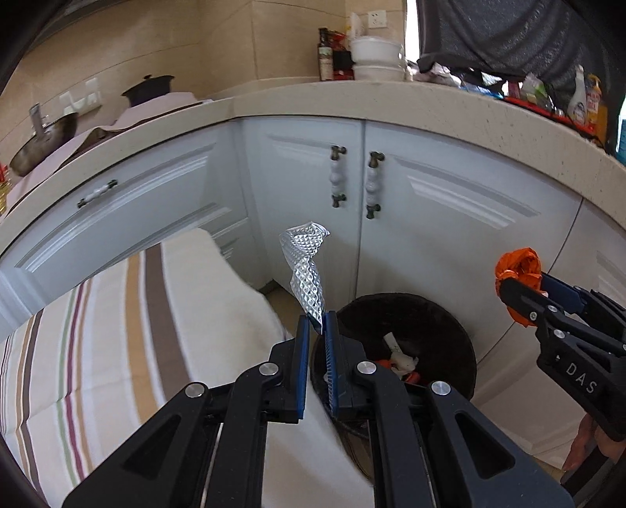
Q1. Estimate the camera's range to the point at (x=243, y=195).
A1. Seen from the camera, the point at (x=243, y=195) lies at a depth of 690mm.

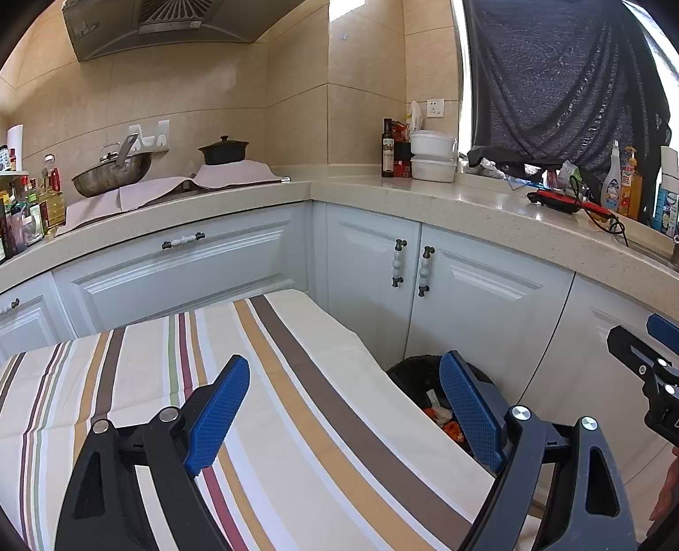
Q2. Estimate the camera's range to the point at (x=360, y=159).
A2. Seen from the camera, the point at (x=360, y=159) lies at a depth of 987mm.

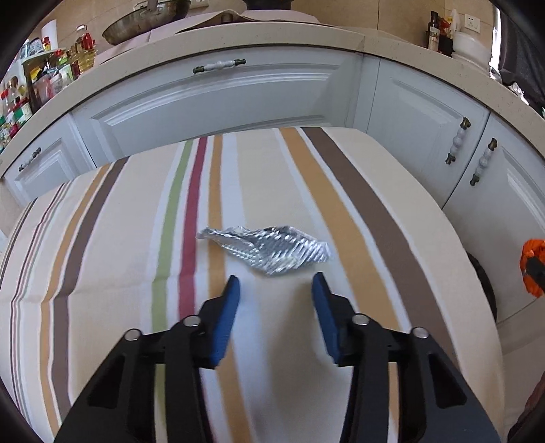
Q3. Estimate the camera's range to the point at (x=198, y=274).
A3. Seen from the camera, the point at (x=198, y=274) lies at a depth of 129mm.

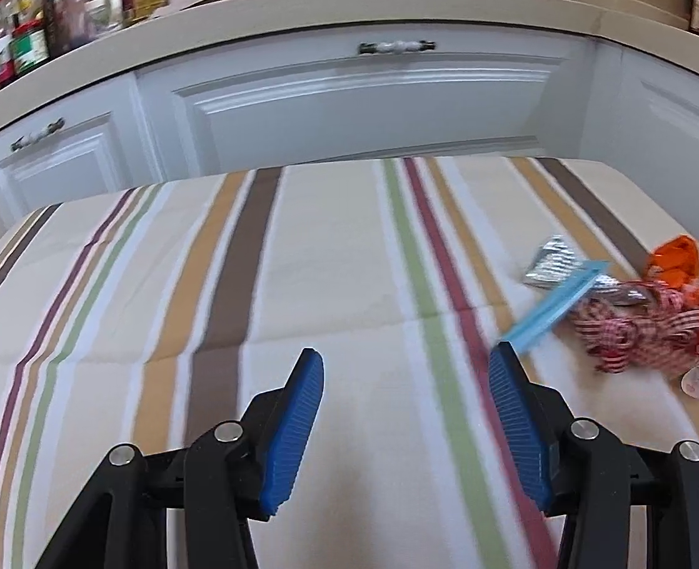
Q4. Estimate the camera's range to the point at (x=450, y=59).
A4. Seen from the camera, the point at (x=450, y=59) lies at a depth of 518mm.

